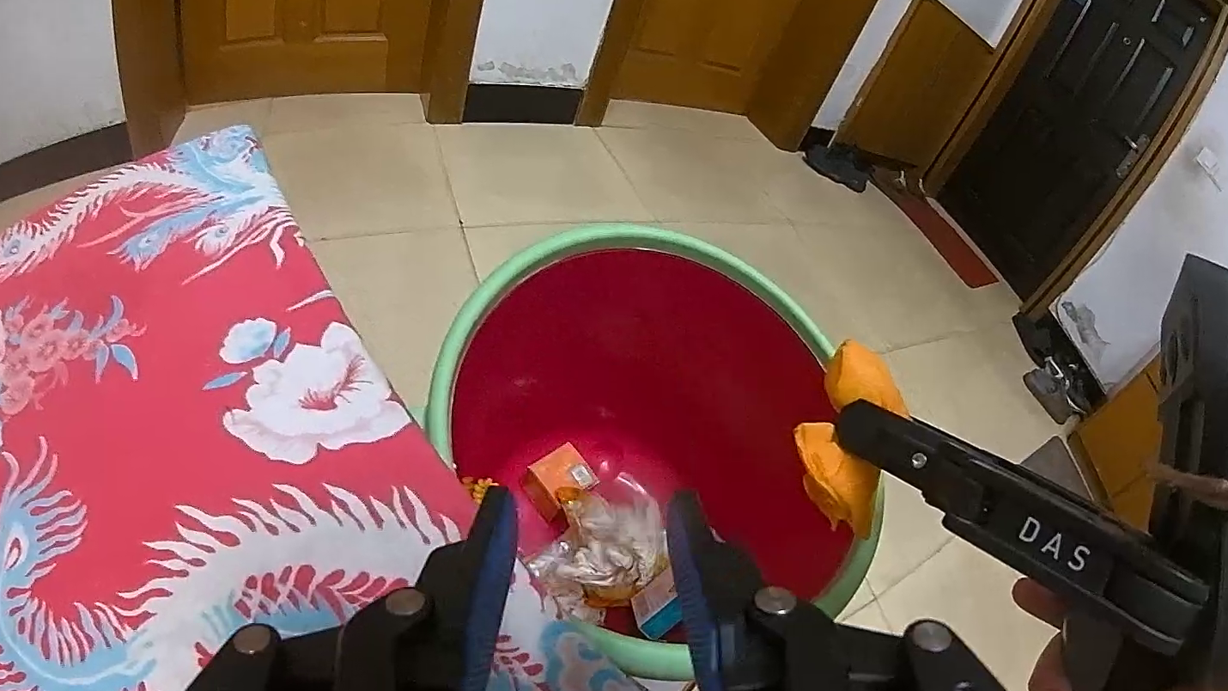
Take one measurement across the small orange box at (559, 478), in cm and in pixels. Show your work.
Physical size ≈ 5.6 cm
Endpoints: (531, 500), (584, 460)
Size in the image = √((584 - 531)² + (500 - 460)²) = 66 px
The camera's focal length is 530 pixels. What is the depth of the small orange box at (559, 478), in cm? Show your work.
Distance = focal length · physical size / size in the image = 530 · 5.6 / 66 = 45.0 cm
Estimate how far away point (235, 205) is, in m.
0.22
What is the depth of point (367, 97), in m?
1.32
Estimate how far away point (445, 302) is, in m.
0.95
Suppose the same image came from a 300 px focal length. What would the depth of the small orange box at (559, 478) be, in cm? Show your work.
Distance = focal length · physical size / size in the image = 300 · 5.6 / 66 = 25.5 cm
